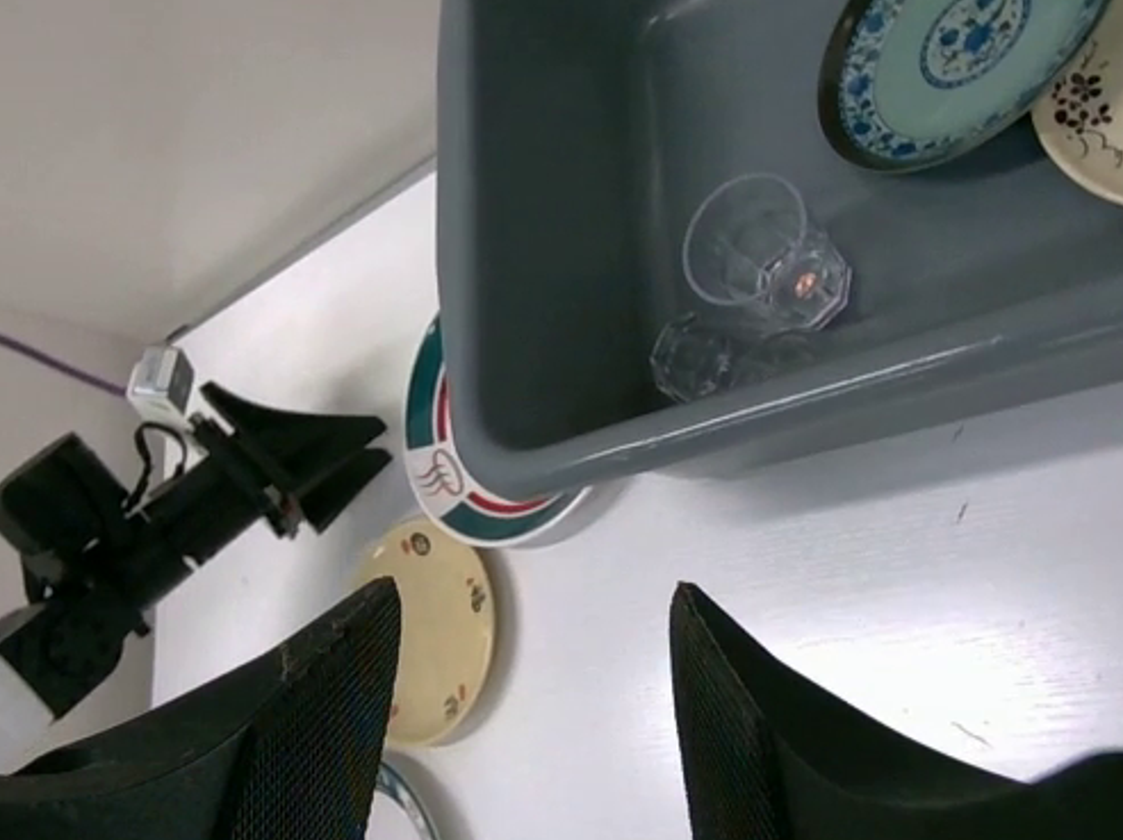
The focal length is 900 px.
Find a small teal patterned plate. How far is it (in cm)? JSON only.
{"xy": [953, 35], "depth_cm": 42.1}
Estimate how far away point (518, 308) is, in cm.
44.0
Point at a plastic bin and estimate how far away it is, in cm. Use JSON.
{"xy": [620, 80], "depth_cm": 55.5}
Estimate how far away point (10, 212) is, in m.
0.746
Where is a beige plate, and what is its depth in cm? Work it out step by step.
Position in the image: (447, 604)
Edges: (409, 523), (453, 728)
Size in pixels = √((453 − 409)² + (728 − 523)²) = 210 px
True size ≈ 14.5 cm
Distance from the camera = focal length × true size / size in pixels = 900 × 14.5 / 210 = 62.1 cm
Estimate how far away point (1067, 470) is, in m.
0.374
